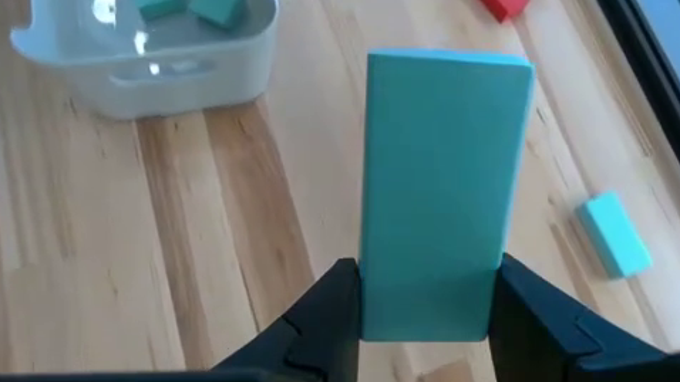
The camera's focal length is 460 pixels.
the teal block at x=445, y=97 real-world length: 2.2 inches.
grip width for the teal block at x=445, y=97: 1.1 inches.
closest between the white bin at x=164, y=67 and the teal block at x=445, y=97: The teal block.
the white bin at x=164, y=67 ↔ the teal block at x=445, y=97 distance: 9.4 inches.
